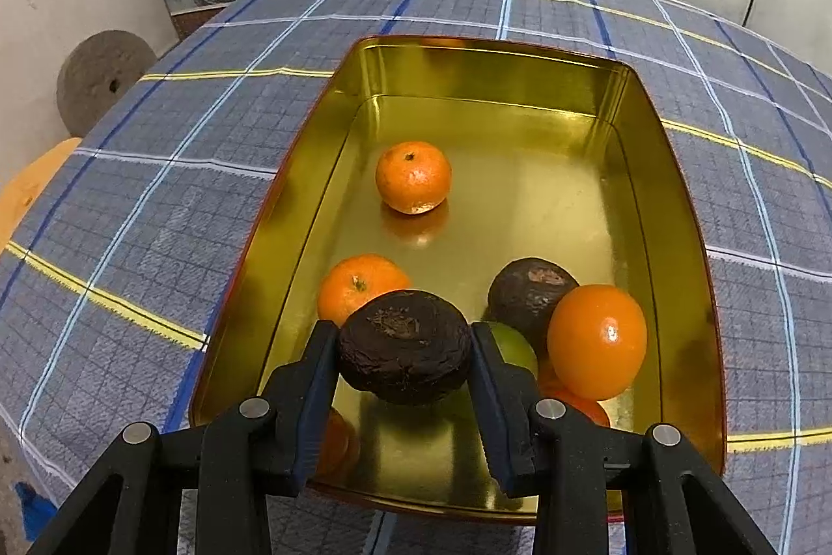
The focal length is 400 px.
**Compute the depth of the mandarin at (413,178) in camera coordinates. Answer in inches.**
I'd estimate 7 inches.

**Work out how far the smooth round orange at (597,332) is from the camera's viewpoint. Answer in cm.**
Roughly 11 centimetres.

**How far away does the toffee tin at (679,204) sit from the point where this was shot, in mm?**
The camera is 146 millimetres from the toffee tin at (679,204).

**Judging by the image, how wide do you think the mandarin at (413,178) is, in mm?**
Around 37 millimetres, I'd say.

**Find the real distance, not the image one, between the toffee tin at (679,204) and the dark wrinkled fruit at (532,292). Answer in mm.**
My estimate is 81 millimetres.

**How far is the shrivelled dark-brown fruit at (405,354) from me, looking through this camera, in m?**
About 0.10 metres from the camera.

